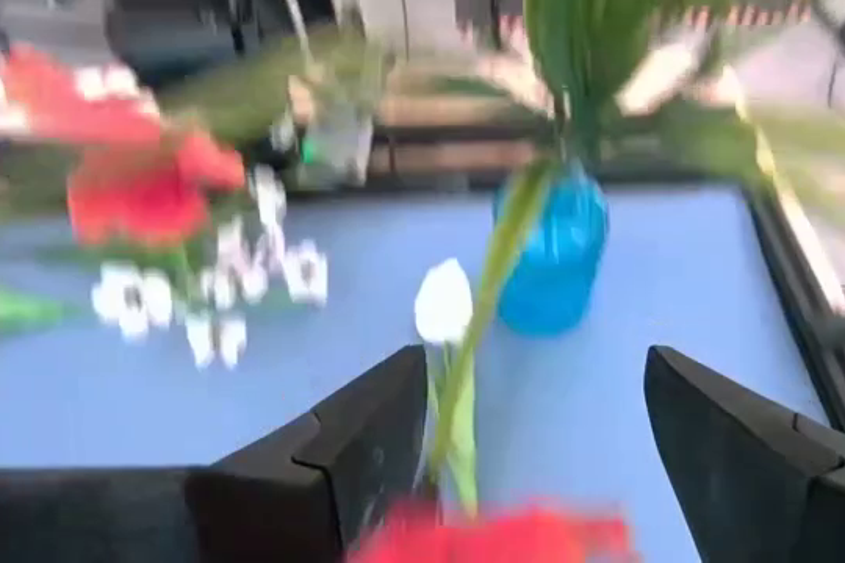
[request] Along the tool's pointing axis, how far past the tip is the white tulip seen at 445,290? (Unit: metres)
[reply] 0.195 m
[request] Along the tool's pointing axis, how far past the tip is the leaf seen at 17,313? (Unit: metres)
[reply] 0.202 m
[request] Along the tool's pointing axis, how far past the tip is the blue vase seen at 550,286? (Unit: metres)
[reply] 0.169 m
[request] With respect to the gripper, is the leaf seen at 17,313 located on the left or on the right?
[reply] left
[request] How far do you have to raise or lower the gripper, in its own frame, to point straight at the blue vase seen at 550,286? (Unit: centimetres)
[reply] 4.6 cm down
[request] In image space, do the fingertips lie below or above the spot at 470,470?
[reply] above
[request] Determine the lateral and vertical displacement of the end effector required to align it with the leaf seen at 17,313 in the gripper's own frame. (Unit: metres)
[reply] 0.321 m left; 0.077 m down
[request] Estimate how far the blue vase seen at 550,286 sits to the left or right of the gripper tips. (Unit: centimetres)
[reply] 2.2 cm right
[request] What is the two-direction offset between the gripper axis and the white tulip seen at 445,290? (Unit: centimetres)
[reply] 4.0 cm left; 5.8 cm down
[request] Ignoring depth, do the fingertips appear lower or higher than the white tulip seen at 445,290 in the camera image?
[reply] lower
